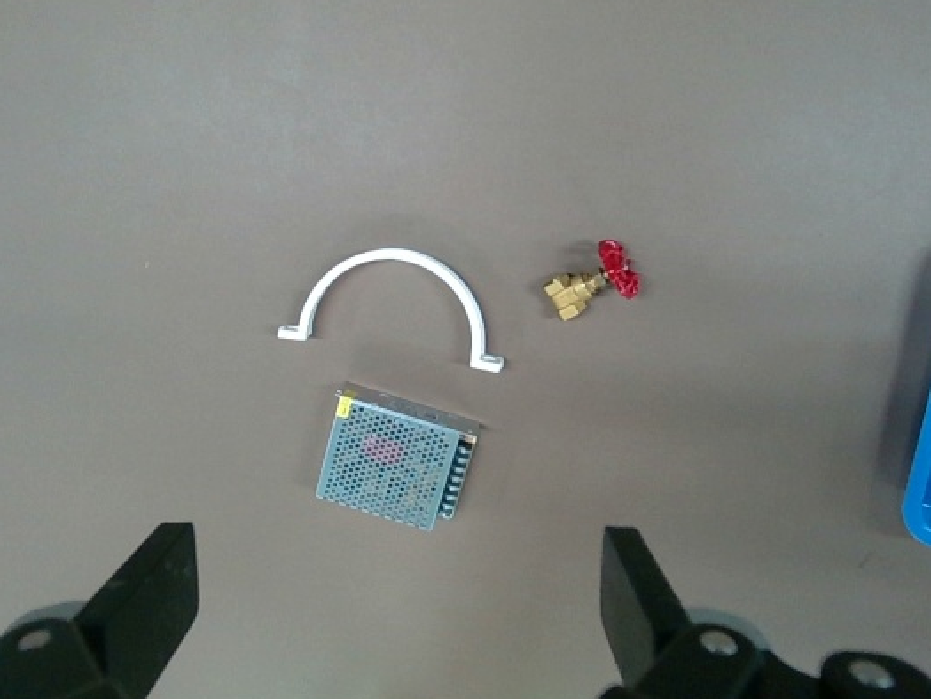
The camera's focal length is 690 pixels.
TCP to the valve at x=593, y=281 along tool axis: 414 millimeters
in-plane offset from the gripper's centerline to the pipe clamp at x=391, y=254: 34 millimeters left / 67 millimeters up
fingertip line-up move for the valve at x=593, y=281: 135 millimeters right / 45 millimeters up
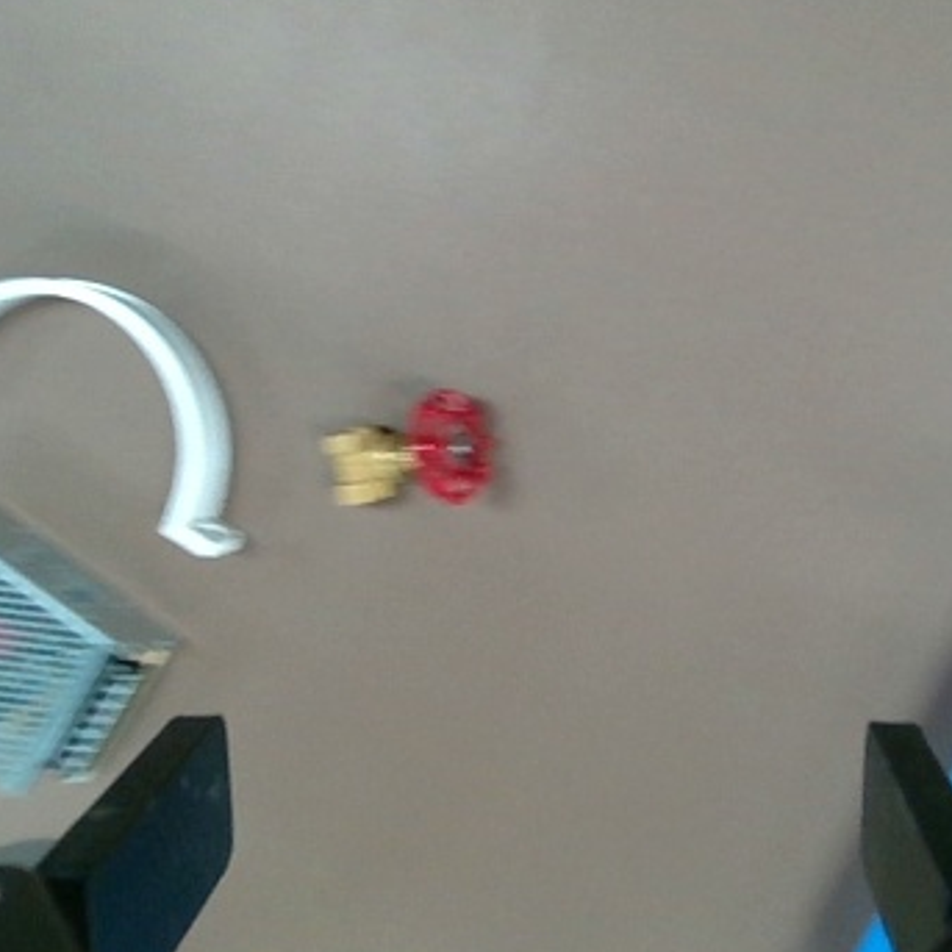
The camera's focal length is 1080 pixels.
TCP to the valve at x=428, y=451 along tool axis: 305 millimeters
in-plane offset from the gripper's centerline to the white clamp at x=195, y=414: 186 millimeters left / 13 millimeters up
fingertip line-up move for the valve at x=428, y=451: 71 millimeters left / 2 millimeters up
